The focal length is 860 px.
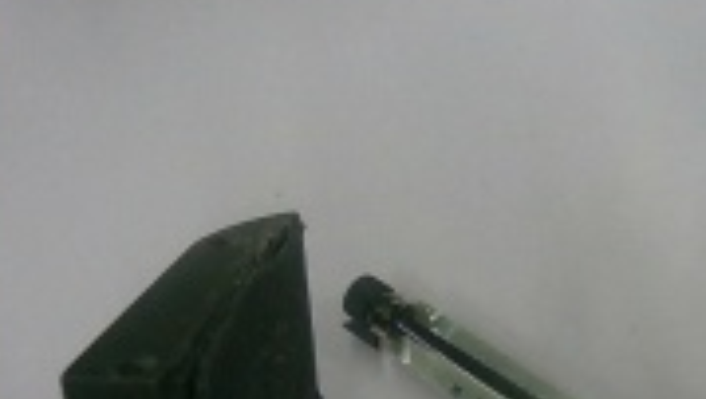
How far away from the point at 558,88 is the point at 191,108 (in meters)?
0.08

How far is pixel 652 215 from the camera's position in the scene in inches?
5.38

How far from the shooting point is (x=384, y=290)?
143 mm

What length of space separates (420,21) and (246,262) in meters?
0.10

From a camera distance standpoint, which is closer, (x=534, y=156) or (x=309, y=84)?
(x=534, y=156)

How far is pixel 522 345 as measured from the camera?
5.34 inches

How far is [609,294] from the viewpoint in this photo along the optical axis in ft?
0.44

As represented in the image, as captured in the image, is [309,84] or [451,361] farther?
[309,84]

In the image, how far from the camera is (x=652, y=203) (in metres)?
0.14

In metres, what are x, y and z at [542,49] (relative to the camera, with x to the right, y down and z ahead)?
(0.036, -0.028, 0.161)

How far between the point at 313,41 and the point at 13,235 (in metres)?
0.07

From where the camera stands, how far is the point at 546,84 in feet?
0.52

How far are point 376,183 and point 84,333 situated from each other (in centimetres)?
6.3

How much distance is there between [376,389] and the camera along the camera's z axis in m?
0.14

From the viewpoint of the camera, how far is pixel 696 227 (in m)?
0.13

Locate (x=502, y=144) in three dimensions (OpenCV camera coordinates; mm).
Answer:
(27, -10, 155)

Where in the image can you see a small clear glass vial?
[487, 389]

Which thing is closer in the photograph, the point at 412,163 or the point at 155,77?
the point at 412,163
